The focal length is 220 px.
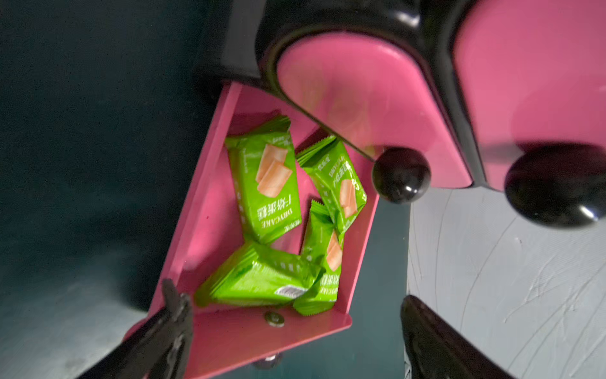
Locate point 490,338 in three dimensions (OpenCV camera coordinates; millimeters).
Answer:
(341, 254, 407)

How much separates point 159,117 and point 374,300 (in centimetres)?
35.8

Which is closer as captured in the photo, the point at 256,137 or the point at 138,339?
the point at 138,339

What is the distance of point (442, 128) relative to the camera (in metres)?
0.085

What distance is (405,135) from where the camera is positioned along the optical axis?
9.8cm

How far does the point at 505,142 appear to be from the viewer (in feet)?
0.275

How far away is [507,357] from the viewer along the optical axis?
39.5cm

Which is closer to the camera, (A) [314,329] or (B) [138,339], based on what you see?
(B) [138,339]

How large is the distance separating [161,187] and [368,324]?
0.340 meters

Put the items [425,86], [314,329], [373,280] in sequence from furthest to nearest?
[373,280] → [314,329] → [425,86]

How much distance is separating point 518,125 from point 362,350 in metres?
0.355

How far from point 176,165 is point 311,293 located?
130 mm

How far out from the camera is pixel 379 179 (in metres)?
0.118

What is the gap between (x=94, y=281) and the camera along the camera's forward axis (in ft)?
0.337

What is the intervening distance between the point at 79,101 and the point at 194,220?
70 mm

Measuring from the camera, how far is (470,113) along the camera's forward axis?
2.84 inches

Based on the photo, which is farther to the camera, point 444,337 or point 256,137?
point 256,137

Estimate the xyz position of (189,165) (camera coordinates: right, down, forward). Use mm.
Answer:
(-68, -13, 128)

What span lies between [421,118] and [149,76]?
0.427 feet

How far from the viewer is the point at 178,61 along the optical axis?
4.62 inches

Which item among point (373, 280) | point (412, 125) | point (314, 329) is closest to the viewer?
point (412, 125)

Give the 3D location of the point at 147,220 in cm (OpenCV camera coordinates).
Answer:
(-8.4, 1.5, 11.5)

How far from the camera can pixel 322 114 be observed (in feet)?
0.322
